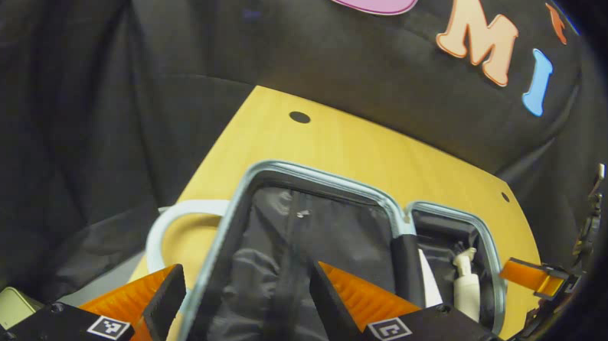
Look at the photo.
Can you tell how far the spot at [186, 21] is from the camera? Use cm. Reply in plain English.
From the viewpoint of this photo, the spot at [186, 21] is 43.9 cm away.
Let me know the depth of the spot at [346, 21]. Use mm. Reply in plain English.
From the lens, the spot at [346, 21] is about 468 mm away.
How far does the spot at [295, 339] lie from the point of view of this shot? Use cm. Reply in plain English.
The spot at [295, 339] sits 17.7 cm from the camera.
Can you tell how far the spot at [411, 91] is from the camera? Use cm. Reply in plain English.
The spot at [411, 91] is at a depth of 59.4 cm.
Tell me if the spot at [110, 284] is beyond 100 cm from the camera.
no
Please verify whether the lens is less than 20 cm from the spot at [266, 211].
no
